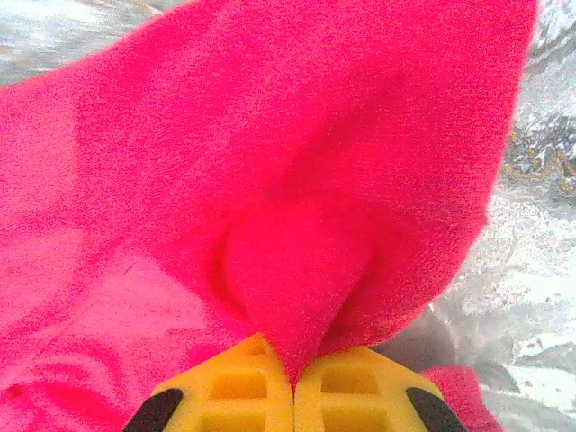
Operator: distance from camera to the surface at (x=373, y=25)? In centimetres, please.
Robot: Around 11.6 centimetres.
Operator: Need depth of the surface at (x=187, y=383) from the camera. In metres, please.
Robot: Around 0.066 metres.
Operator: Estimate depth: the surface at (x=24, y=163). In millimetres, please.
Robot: Around 147 millimetres.
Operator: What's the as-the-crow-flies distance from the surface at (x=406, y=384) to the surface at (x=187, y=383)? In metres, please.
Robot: Around 0.041 metres.
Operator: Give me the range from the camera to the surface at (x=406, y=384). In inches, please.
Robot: Around 2.5 inches.
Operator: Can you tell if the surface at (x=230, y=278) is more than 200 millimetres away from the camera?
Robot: No.
